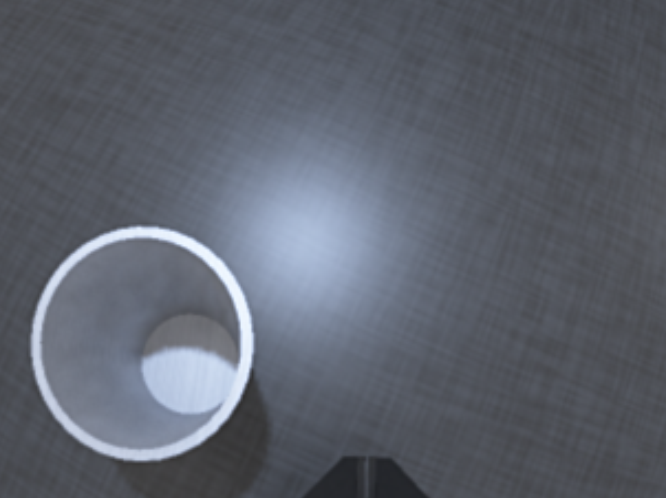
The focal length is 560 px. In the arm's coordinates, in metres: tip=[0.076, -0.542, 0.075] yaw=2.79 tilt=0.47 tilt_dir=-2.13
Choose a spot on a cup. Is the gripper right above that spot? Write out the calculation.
Cup: at (142, 344)
Spot straight below the gripper: (348, 446)
Offset right in the picture ≈ -0.088 m
Offset up in the picture ≈ 0.038 m
Picture right, in the arm's axes = (cos(yaw), sin(yaw)) = (cos(2.79), sin(2.79)) = (-0.939, 0.344)
Picture up, in the arm's axes = (-sin(yaw), cos(yaw)) = (-0.344, -0.939)
Move = offset right × picture right + offset up × picture up = -0.088 × (-0.939, 0.344) + 0.038 × (-0.344, -0.939) = (0.070, -0.066) m
Goal = tip + move = (0.076, -0.542) + (0.070, -0.066) = (0.146, -0.608) m
Length of the move = √(0.070² + (-0.066)²) = 0.096 m
Lined up (within 0.02 m)? 0.096 ≥ 0.02, so no
